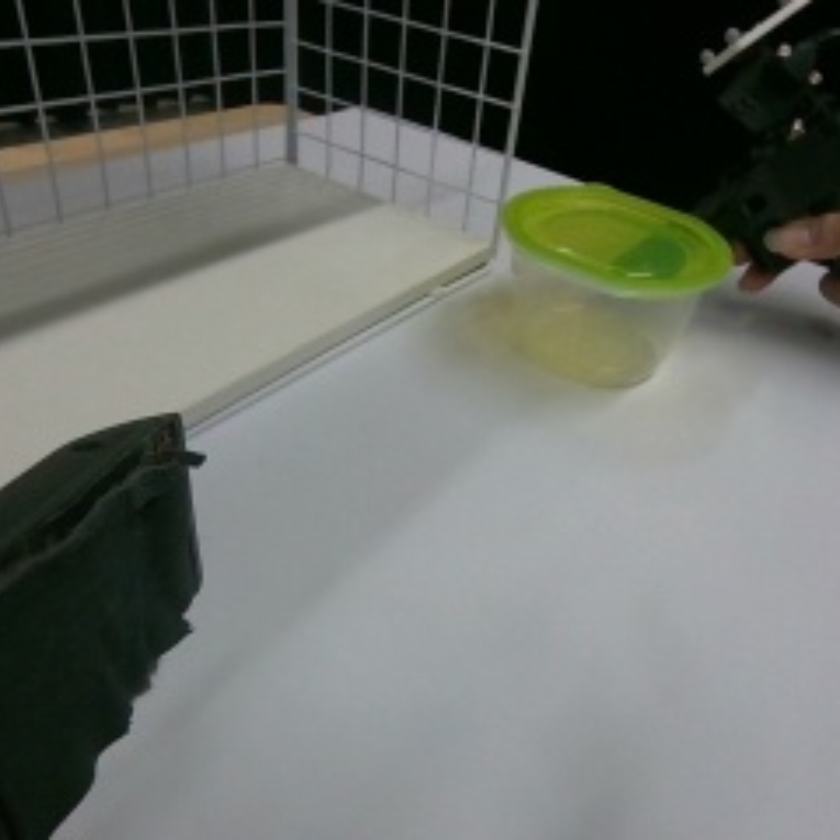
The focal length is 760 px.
> Let me check the distance from the container near [614, 313] to the green lid near [607, 236].
Measured in 3D, the distance from the container near [614, 313] to the green lid near [607, 236] is 5.7 cm.
> How far away does the green lid sit from the point where this was shot?
From the viewpoint of this photo, the green lid is 36.8 cm away.
> Do you know how wide the container is?
In reality, the container is 8.6 cm wide.
